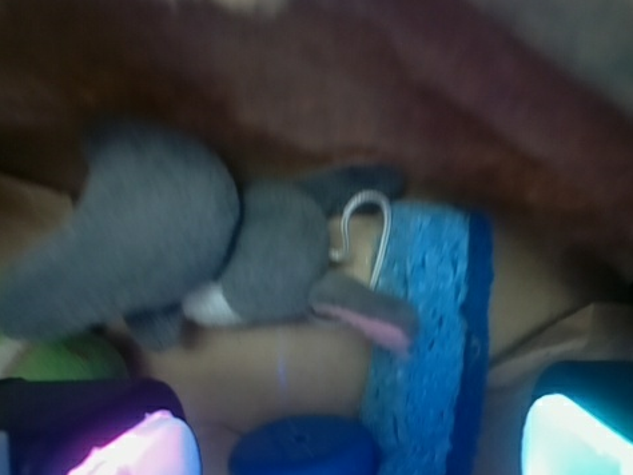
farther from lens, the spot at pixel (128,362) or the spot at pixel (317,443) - the spot at pixel (128,362)
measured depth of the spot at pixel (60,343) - 9.1 centimeters
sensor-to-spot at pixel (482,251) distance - 9.7 centimeters
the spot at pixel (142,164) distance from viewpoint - 8.4 centimeters
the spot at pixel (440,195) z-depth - 11.3 centimeters
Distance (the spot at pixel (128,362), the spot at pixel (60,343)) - 2.9 centimeters
